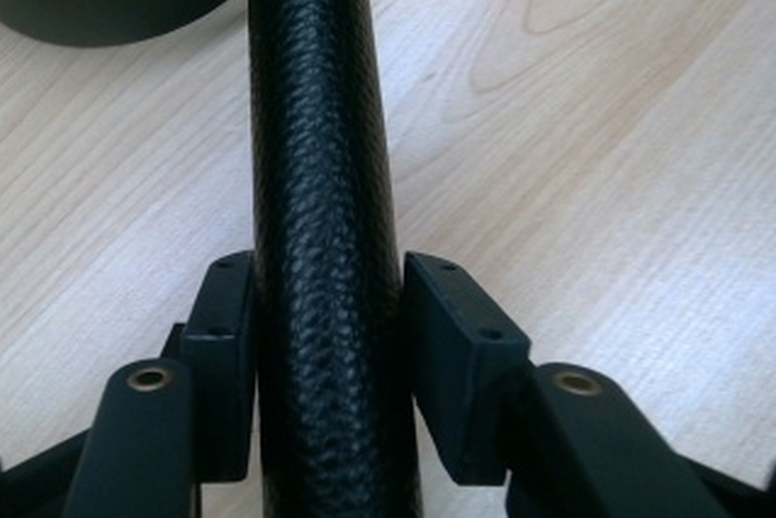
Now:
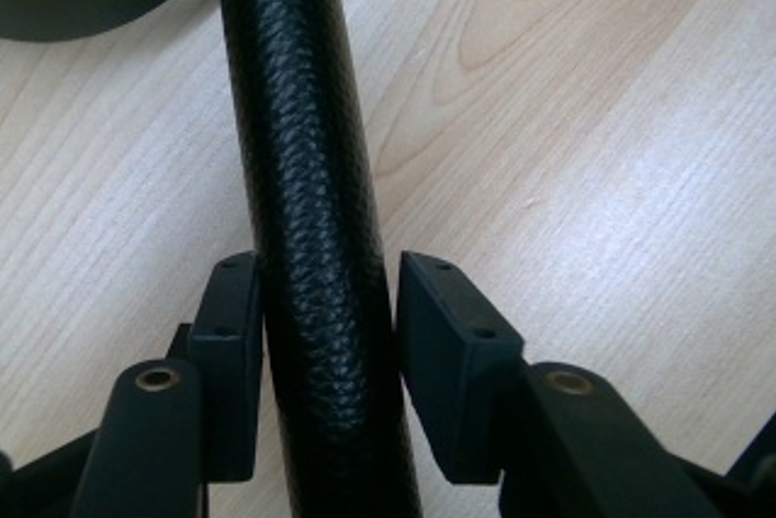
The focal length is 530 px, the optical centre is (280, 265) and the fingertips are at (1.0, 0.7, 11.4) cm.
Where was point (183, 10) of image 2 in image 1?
[212, 29]
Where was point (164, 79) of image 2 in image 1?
[185, 84]
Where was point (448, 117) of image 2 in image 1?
[457, 135]
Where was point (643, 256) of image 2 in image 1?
[663, 284]
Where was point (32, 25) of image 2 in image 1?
[72, 29]
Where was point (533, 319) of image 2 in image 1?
[546, 338]
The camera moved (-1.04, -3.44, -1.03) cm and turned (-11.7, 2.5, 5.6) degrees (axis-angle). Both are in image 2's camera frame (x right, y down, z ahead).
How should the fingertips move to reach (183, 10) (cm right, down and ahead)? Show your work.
Same point in image 1: (212, 29)
Lens distortion: small
Without the rotation = (212, 29) rotated by (11.7, -2.5, -5.6) degrees = (147, -108)
Parallax in y = -108 - 10 = -118 px
Pixels from centre = -108 - 265 = -373 px
Depth = (focal length * move down - pixels from centre * move ahead) / parallax = (530 * (-3.44) - (-373) * (-1.03)) / (-118) = (-1823.2 - 384.19) / (-118) = -2207.39 / (-118) = 18.7 cm
Right of the camera = (x - centre x) * depth / focal length = (183 - 280) * 18.7 / 530 = -3.4 cm
Down from the camera = (y - centre y) * depth / focal length = (10 - 265) * 18.7 / 530 = -9.0 cm
Offset = (right, down, depth) - fingertips = (-3.4, -9.0, 18.7) - (1.0, 0.7, 11.4) = (-4.4, -9.7, 7.3) cm
Between the fingers? no
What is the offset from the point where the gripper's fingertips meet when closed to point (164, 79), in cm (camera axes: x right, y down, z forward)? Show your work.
Same point in image 1: (185, 84)
Lens distortion: small
Without the rotation = (185, 84) rotated by (11.7, -2.5, -5.6) degrees = (126, -37)
Parallax in y = -37 - 79 = -116 px
Pixels from centre = -37 - 265 = -302 px
Depth = (focal length * move down - pixels from centre * move ahead) / parallax = (530 * (-3.44) - (-302) * (-1.03)) / (-116) = (-1823.2 - 311.06) / (-116) = -2134.26 / (-116) = 18.4 cm
Right of the camera = (x - centre x) * depth / focal length = (164 - 280) * 18.4 / 530 = -4.0 cm
Down from the camera = (y - centre y) * depth / focal length = (79 - 265) * 18.4 / 530 = -6.5 cm
Offset = (right, down, depth) - fingertips = (-4.0, -6.5, 18.4) - (1.0, 0.7, 11.4) = (-5.0, -7.2, 7.0) cm
Between the fingers? no
